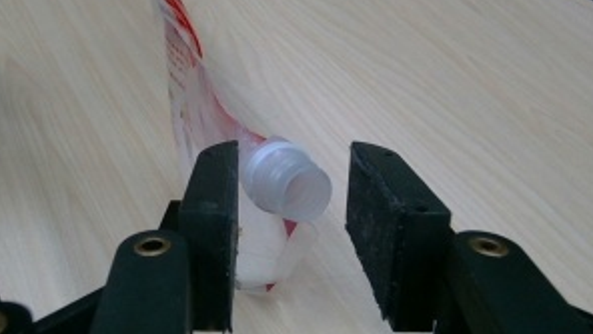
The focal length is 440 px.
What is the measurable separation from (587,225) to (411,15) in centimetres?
23.8

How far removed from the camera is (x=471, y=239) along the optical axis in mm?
76

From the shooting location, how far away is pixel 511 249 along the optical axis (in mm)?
73

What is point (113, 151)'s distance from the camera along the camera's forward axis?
13.22 inches

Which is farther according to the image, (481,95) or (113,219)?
(481,95)

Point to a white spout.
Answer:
[289,181]

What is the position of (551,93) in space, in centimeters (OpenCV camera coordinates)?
(22.5, -6.6, 40.3)

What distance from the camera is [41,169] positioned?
32.3cm

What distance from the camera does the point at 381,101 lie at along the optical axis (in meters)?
0.381

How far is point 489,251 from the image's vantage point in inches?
2.89

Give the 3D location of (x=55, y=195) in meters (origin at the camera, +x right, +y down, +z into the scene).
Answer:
(-0.182, 0.021, 0.314)

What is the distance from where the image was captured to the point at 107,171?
12.86 inches

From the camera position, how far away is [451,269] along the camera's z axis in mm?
74

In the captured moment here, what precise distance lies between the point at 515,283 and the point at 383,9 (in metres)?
0.415

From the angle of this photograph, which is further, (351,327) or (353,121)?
(353,121)

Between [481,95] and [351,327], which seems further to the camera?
[481,95]

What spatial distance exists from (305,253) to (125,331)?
26.2 cm

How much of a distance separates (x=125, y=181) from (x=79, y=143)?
0.179 feet
